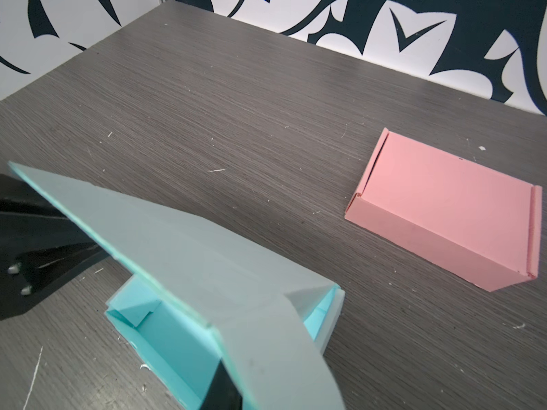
Using depth, how far is the spot at (39, 349) from the spot at (14, 31) in inches? Answer in a sentence.
distance from the spot at (39, 349) to the spot at (14, 31) is roughly 22.4 inches

What's the distance from my viewpoint to the spot at (114, 279) in inches? Answer in a sentence.
The camera sees the spot at (114, 279) at a depth of 9.4 inches.

What depth would a depth sensor at the camera report for the spot at (144, 74) in inches? Answer in a sentence.
The range from the camera to the spot at (144, 74) is 17.1 inches.

Estimate the distance from the camera to the spot at (467, 304). Measure in inches. Answer in a sentence.
The range from the camera to the spot at (467, 304) is 9.1 inches.

How far from the camera would you say the spot at (14, 31) is in inches? Answer in a sentence.
The spot at (14, 31) is at a depth of 16.3 inches.

